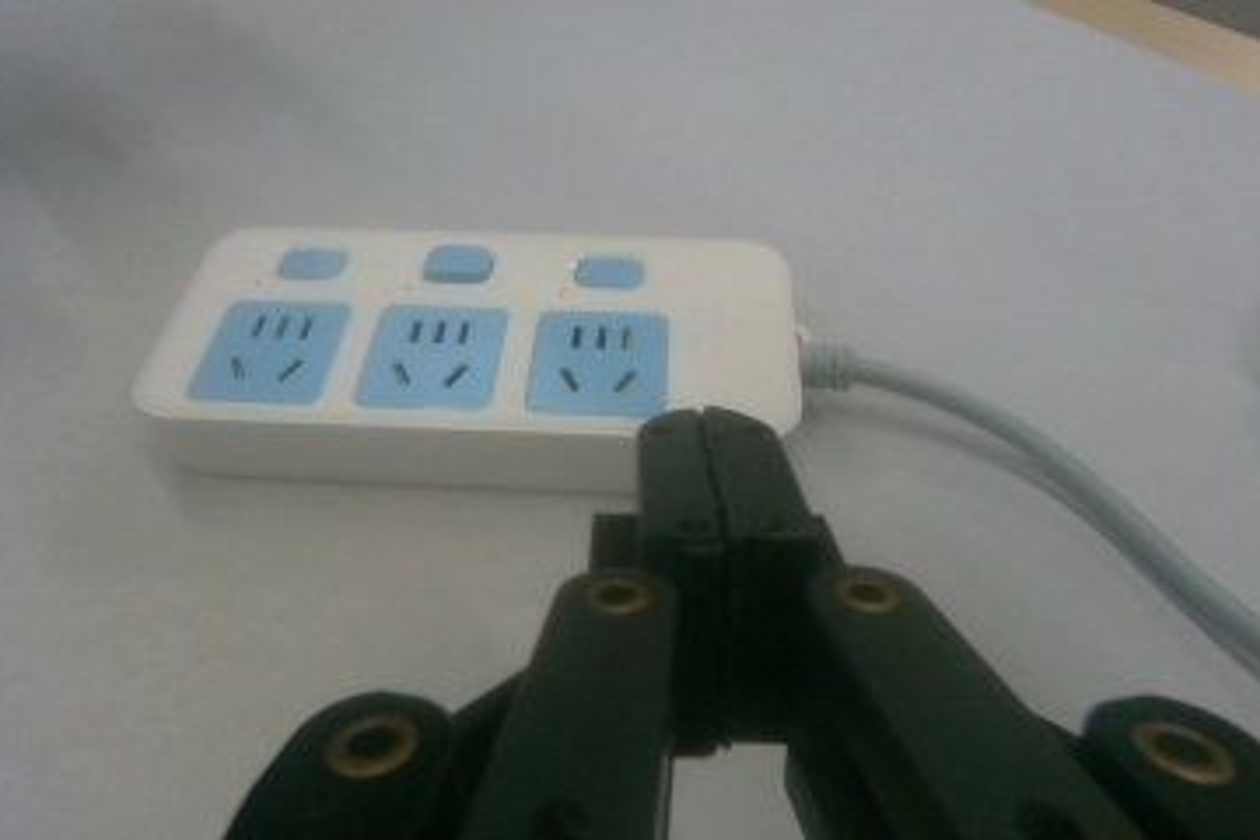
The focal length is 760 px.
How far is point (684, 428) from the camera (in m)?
0.122
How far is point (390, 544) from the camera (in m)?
0.196
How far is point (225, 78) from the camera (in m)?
0.322
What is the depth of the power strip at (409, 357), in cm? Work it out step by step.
Actual span ≈ 16.5 cm
Edges: (156, 350), (796, 370)
Span in the image = sqrt((796 - 156)^2 + (370 - 350)^2) = 640 px
Depth = focal length * actual span / span in the image = 760 * 16.5 / 640 = 19.6 cm
